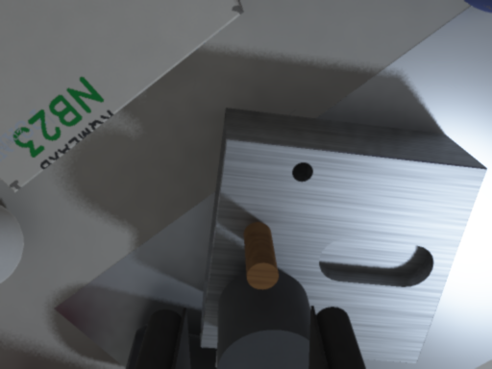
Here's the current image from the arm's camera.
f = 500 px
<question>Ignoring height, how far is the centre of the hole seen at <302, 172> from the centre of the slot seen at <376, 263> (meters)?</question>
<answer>0.060</answer>
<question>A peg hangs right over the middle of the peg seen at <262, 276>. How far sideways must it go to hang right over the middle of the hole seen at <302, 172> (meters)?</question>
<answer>0.035</answer>
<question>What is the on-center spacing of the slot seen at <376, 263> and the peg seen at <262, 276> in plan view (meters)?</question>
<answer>0.059</answer>
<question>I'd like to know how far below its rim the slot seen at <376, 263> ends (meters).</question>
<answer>0.009</answer>
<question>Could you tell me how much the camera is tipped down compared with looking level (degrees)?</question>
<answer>65</answer>
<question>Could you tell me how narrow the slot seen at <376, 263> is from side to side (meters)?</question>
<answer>0.024</answer>
